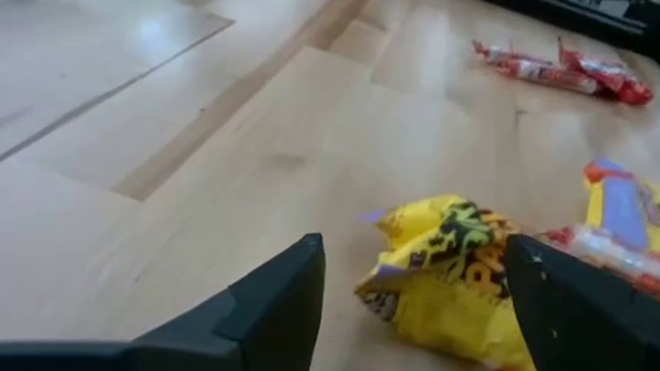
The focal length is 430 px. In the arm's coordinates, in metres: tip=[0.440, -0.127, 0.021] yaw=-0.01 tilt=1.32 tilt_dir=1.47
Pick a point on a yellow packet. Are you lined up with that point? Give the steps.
Yellow packet: pixel (432, 287)
Spot straight below the gripper: (412, 261)
Gap right in the image: about 0.007 m
Gap up in the image: about -0.002 m
Image right, in the arm's axes = (cos(yaw), sin(yaw)) = (cos(-0.01), sin(-0.01)) = (1.000, -0.010)
Image up, in the arm's axes = (-sin(yaw), cos(yaw)) = (0.010, 1.000)
Move = gap right * image right + gap up * image up = 0.007 * (1.000, -0.010) + (-0.002) * (0.010, 1.000) = (0.007, -0.002) m
Goal = tip + move = (0.440, -0.127) + (0.007, -0.002) = (0.447, -0.129) m
Distance to move = sqrt(0.007^2 + (-0.002)^2) = 0.007 m
Lined up (within 0.02 m)? 0.007 < 0.02, so yes
